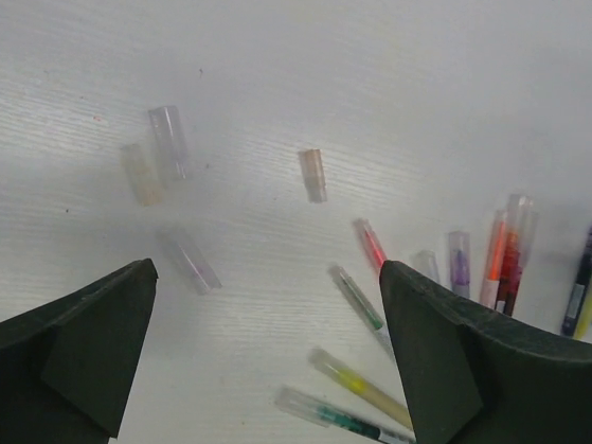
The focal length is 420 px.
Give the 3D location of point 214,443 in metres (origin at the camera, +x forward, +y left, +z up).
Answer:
(0.257, 0.051, -0.139)

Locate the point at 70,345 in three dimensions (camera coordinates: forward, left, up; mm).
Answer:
(91, 51, -28)

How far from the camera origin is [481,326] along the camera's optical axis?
86mm

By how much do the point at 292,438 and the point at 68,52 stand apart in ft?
0.876

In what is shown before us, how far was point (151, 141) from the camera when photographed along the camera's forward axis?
22.0 cm

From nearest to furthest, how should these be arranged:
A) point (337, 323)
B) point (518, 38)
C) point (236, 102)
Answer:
point (236, 102) < point (337, 323) < point (518, 38)

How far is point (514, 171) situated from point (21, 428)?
0.337 meters

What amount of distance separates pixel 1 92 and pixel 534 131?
34.9 centimetres

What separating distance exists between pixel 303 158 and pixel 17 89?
153 millimetres

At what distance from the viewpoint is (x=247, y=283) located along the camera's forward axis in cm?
25.1

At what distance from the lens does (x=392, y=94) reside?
271 millimetres

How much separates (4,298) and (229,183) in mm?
130

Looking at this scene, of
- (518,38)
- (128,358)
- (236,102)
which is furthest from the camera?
(518,38)

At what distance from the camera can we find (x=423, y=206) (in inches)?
11.51

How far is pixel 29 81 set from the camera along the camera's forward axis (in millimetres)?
196

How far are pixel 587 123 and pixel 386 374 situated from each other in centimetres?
26.1

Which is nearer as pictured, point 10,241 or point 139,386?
point 10,241

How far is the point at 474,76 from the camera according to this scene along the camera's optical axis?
0.294 m

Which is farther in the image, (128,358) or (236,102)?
(236,102)

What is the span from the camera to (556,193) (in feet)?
1.115

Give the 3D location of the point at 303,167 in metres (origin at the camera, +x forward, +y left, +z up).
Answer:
(0.255, -0.004, 0.033)

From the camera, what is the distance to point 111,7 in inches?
8.06
